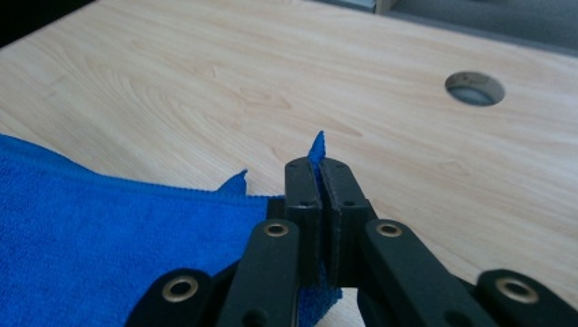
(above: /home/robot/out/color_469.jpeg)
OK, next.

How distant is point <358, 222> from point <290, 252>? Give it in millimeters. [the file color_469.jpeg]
23 mm

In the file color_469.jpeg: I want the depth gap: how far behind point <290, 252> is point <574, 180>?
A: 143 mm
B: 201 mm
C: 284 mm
A

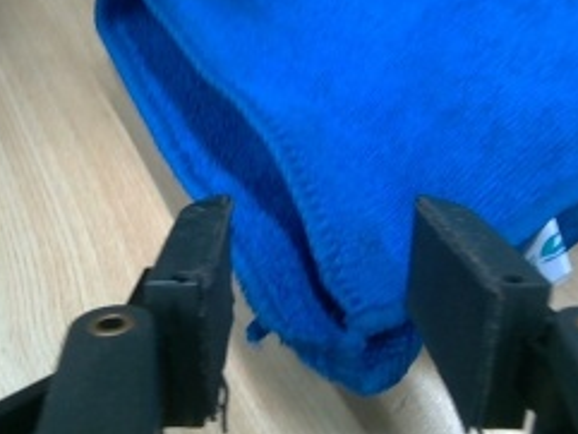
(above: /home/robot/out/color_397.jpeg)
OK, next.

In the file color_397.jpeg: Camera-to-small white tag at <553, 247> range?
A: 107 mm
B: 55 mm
A

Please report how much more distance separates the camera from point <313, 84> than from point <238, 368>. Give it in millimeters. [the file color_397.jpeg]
20 mm

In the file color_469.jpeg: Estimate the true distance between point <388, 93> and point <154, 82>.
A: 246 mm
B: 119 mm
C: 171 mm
A

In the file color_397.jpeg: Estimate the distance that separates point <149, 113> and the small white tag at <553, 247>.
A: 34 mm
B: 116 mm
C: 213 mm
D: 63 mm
B

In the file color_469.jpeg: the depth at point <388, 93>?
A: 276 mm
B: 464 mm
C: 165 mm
A

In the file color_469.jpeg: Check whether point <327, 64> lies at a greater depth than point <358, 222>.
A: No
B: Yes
B

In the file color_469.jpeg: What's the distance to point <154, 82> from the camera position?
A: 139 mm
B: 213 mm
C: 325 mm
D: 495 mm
C

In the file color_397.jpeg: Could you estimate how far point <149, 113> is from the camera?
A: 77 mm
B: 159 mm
B

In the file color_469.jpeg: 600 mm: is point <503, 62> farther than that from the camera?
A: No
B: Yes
A

